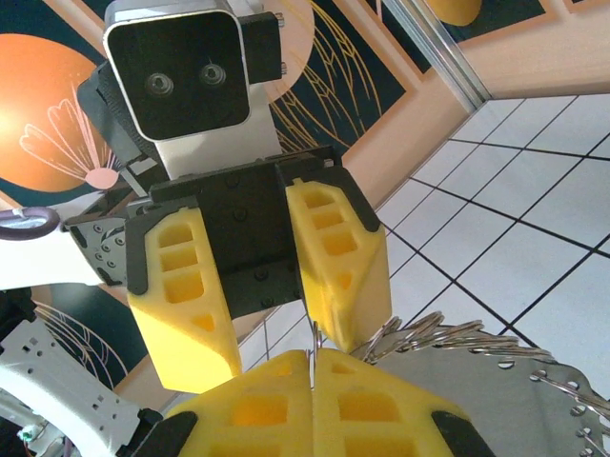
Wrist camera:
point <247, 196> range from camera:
0.156 meters
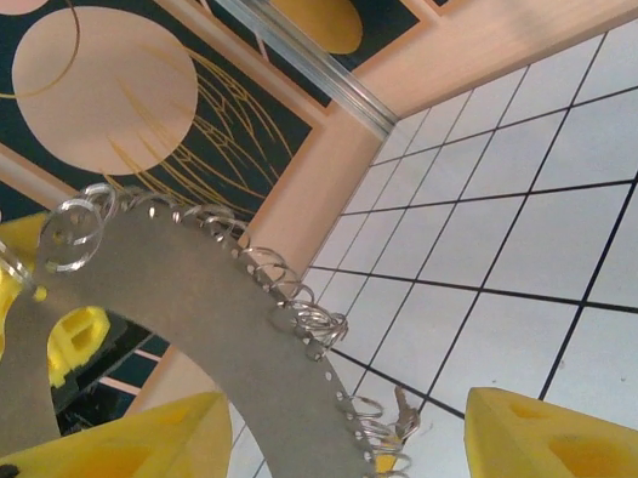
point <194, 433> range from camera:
0.075 meters
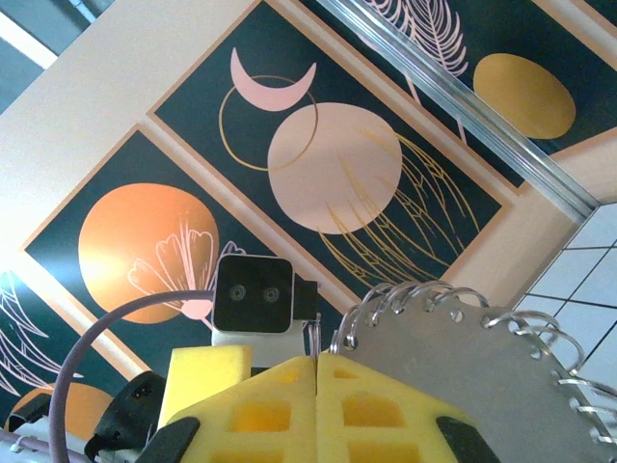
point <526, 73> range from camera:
0.569 meters
